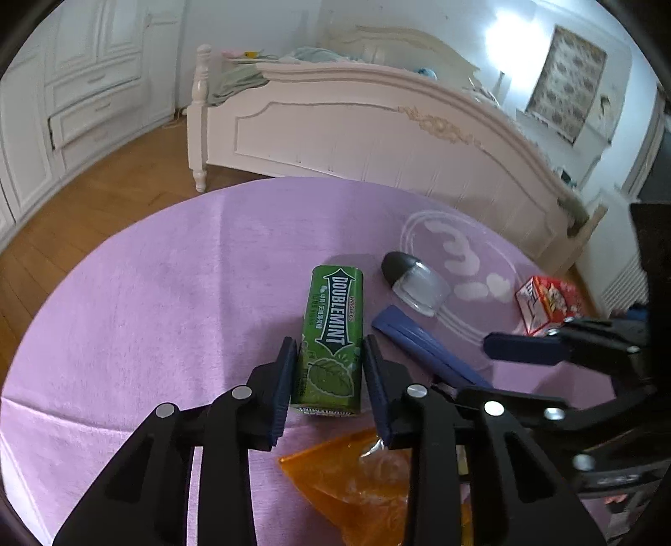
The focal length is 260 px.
Operator: From this vantage point, how far off is the purple tabletop at <168, 294> (cm)? Leave out the unit.
Robot: 12.6
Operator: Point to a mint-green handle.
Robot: no mint-green handle visible
Operator: Find the depth of point <254, 171>. Give it in cm. Leave out the unit.
Robot: 101.1
